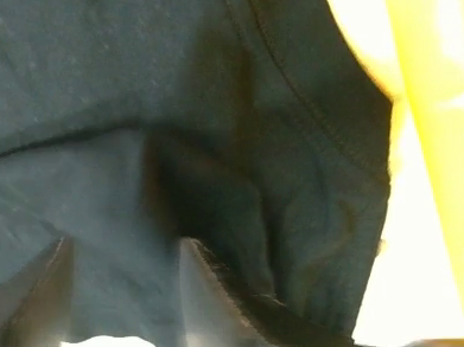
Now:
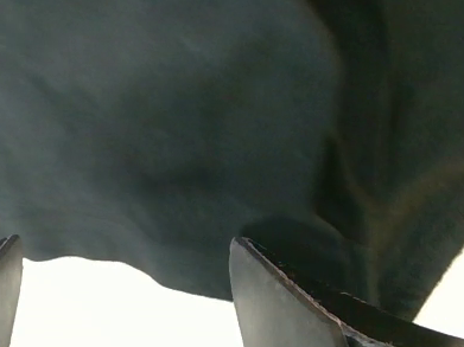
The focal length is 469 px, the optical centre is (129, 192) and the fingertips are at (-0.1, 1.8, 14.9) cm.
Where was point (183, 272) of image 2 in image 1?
[170, 342]
